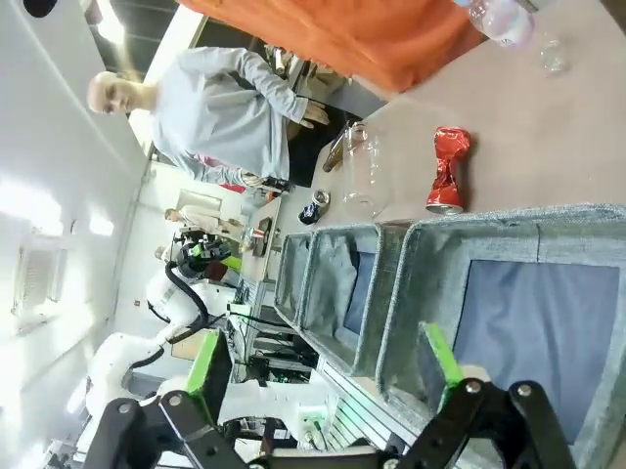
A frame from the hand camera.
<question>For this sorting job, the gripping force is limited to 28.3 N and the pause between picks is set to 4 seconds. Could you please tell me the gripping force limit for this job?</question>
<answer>The gripping force is limited to 28.3 N.</answer>
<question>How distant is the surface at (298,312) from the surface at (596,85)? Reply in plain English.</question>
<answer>I'd say 66.6 centimetres.</answer>
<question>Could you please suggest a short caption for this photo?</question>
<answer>Robot gripper facing fabric bins and recyclables</answer>
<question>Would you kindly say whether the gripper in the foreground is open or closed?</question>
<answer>Open</answer>
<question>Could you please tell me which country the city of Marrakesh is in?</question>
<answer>Morocco</answer>
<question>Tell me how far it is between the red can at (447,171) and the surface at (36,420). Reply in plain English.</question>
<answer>Best guess: 372.6 centimetres.</answer>
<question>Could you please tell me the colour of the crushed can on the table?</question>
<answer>Red</answer>
